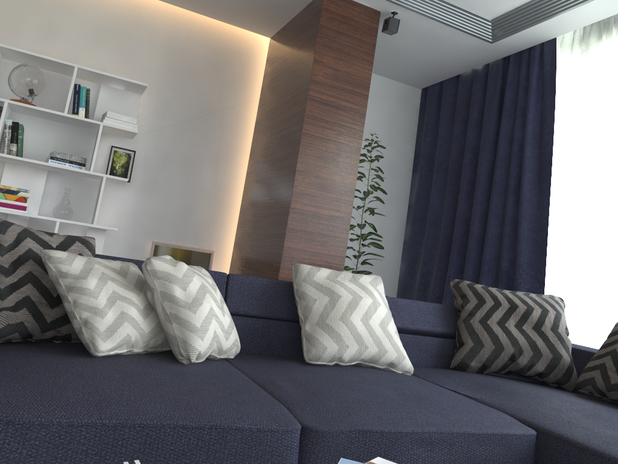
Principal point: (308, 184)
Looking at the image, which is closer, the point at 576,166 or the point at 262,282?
the point at 262,282

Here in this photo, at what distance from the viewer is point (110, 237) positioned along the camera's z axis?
4028 millimetres

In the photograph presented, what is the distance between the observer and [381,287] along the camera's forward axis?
7.96 feet

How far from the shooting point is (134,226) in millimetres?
4110

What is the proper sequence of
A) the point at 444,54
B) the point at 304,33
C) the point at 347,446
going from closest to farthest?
the point at 347,446 < the point at 304,33 < the point at 444,54

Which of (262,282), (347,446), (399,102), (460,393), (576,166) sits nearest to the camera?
(347,446)

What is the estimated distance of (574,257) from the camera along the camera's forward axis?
11.2 ft

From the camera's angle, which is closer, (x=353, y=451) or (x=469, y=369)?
(x=353, y=451)

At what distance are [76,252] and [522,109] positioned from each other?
3.33 meters

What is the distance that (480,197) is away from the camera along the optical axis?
4156mm

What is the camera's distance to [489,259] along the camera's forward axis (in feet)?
13.0

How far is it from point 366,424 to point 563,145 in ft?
9.49

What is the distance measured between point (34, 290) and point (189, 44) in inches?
122

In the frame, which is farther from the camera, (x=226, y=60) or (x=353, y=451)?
(x=226, y=60)

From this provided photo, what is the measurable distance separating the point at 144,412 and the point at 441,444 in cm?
83

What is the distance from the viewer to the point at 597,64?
11.8ft

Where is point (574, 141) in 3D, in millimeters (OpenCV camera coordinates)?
(1822, -297, 3654)

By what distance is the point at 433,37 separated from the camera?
4.09 meters

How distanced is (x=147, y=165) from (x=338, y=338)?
2621 mm

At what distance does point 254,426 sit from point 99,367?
0.48 meters

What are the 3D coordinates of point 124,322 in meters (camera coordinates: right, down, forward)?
(-0.58, 0.43, 1.67)

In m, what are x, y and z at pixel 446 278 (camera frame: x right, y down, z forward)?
(1.11, 0.76, 4.29)

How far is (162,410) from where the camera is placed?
1242mm
